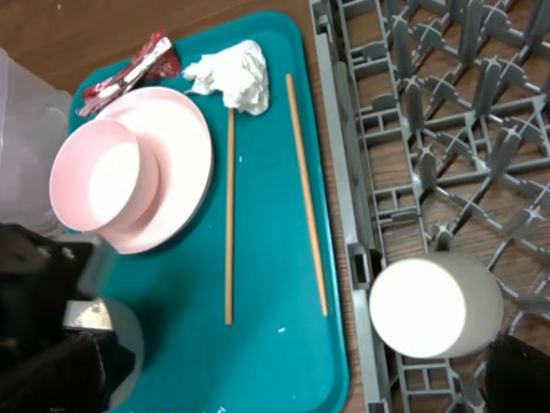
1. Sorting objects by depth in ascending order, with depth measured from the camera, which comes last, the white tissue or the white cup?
the white tissue
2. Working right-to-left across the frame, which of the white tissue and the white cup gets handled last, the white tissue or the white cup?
the white tissue
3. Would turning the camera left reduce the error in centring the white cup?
no
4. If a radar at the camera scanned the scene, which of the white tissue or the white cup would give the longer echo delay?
the white tissue
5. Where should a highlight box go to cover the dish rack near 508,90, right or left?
right
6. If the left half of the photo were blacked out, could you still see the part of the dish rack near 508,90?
yes
